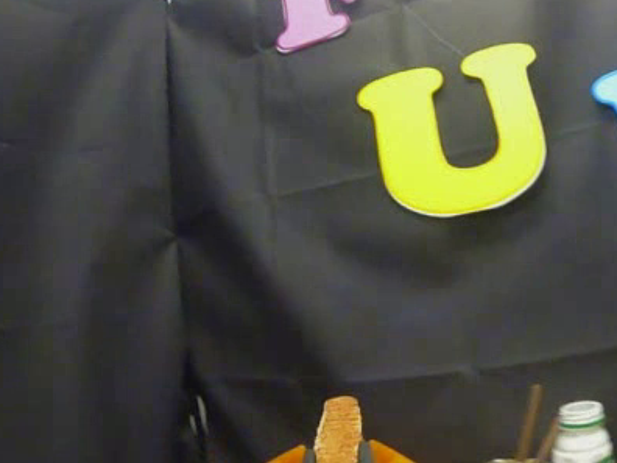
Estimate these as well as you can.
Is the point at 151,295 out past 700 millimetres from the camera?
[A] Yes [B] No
[A] Yes
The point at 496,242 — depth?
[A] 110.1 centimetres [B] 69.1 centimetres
[B] 69.1 centimetres
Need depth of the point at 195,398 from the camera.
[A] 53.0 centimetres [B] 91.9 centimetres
[B] 91.9 centimetres
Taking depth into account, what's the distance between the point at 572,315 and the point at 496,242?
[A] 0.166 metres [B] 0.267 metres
[A] 0.166 metres
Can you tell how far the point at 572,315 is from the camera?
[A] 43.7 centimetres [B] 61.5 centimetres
[B] 61.5 centimetres
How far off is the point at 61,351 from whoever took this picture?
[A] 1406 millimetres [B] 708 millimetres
[B] 708 millimetres
